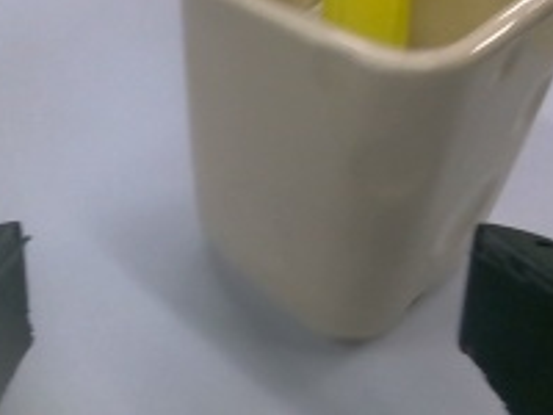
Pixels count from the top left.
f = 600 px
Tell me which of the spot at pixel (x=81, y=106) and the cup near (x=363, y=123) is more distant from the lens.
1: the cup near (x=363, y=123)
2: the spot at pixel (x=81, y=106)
2
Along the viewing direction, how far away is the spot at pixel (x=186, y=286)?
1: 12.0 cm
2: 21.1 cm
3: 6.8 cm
2
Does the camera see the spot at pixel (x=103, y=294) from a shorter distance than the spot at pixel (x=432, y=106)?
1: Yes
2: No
2
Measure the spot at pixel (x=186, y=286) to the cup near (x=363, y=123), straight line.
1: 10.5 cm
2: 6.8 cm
1
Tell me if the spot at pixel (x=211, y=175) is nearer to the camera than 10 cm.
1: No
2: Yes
1
